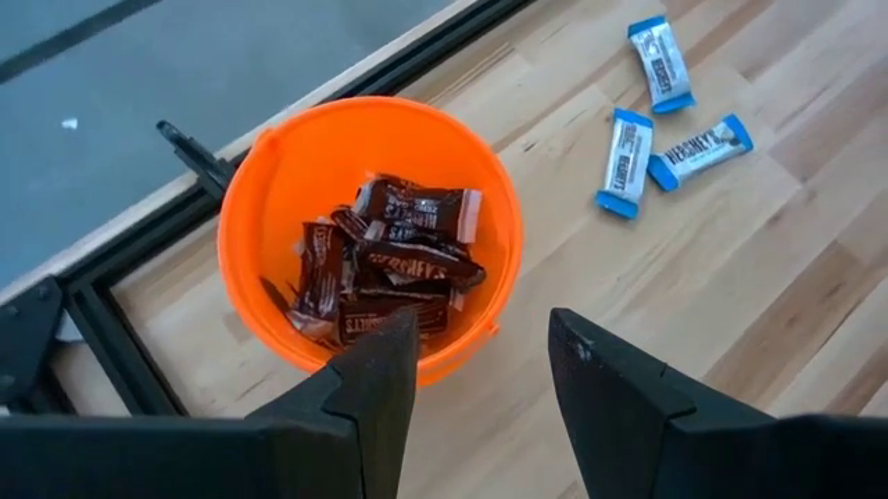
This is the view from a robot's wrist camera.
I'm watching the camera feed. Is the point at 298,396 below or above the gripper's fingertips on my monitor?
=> In the photo, the point at 298,396 is below the gripper's fingertips.
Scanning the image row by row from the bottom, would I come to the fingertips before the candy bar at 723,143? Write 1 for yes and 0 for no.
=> 1.
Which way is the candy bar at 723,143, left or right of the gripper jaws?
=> With respect to the fingers, the candy bar at 723,143 is located on the right.
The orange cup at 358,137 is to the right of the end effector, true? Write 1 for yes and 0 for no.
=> 0
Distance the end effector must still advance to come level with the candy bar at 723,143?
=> The forward offset of the candy bar at 723,143 from the gripper's fingertips along the approach axis is 28 centimeters.
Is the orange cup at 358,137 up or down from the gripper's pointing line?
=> For pointing at the orange cup at 358,137, the required vertical shift in the tool frame is up.
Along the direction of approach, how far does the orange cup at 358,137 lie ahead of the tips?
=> Along the tool axis, the orange cup at 358,137 sits beyond the tool tip by 17 centimeters.
